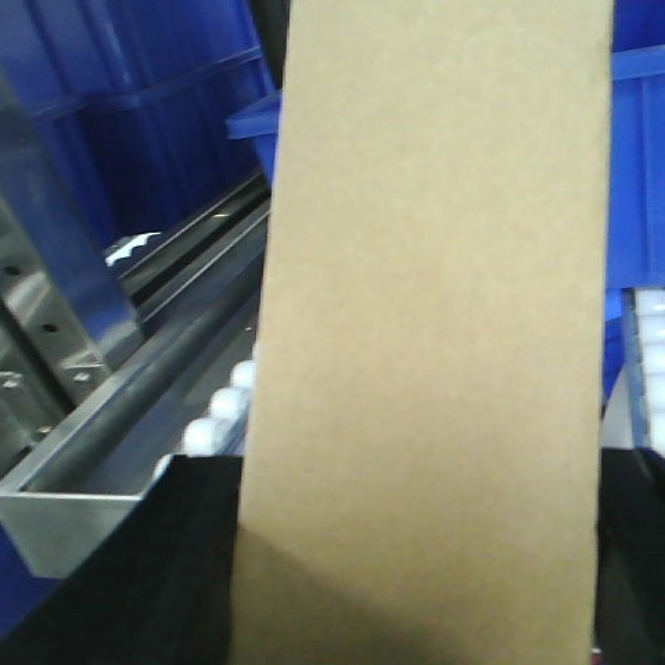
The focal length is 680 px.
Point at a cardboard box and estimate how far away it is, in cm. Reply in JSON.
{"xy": [431, 319], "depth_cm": 8.6}
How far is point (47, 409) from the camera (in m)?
0.496
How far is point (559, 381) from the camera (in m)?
0.088
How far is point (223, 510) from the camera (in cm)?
8.5
